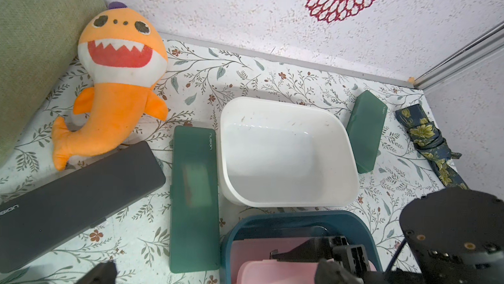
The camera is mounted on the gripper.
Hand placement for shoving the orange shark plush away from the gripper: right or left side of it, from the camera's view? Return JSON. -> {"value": "right"}
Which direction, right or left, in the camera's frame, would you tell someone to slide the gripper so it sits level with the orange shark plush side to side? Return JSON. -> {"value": "left"}
